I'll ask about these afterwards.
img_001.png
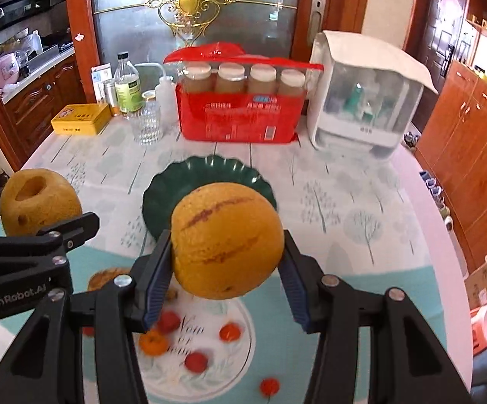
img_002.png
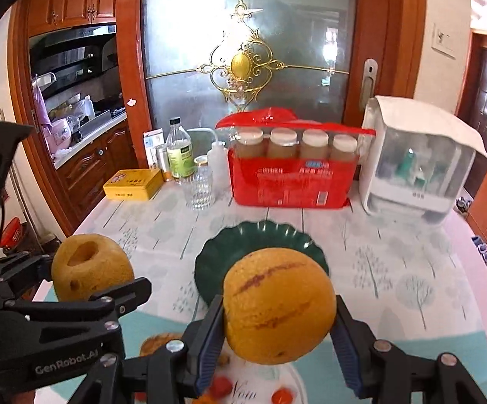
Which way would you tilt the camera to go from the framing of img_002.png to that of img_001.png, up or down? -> down
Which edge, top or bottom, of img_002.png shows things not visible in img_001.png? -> top
